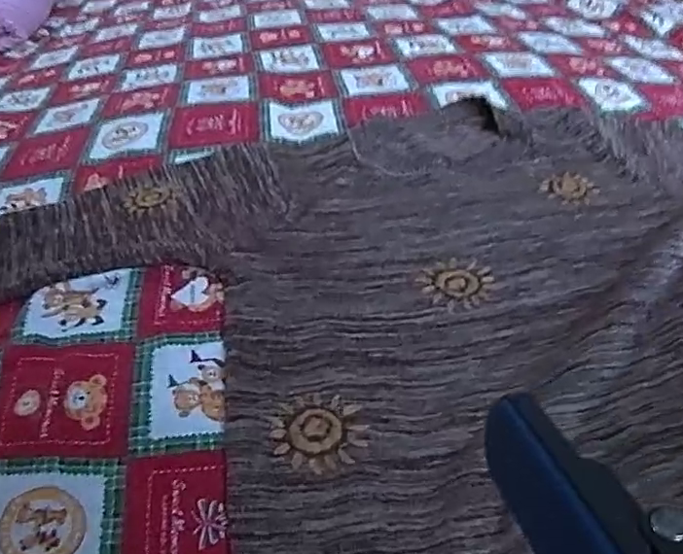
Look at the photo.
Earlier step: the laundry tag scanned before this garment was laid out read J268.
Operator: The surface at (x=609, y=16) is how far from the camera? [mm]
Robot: 840
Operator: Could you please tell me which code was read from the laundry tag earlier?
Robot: The laundry tag read J268.
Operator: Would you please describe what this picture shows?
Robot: A brown long-sleeved knit top is spread out on a red and white patchwork-patterned cover, with a dark blue gripper finger reaching in from the lower right.
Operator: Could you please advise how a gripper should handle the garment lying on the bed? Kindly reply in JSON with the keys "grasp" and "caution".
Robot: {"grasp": "pinch a fold or edge of the fabric gently", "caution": "lift slowly so the knit does not snag or stretch"}
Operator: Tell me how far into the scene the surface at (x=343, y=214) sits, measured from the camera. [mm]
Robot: 459
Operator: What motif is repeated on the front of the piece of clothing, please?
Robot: Yellowish-brown suns
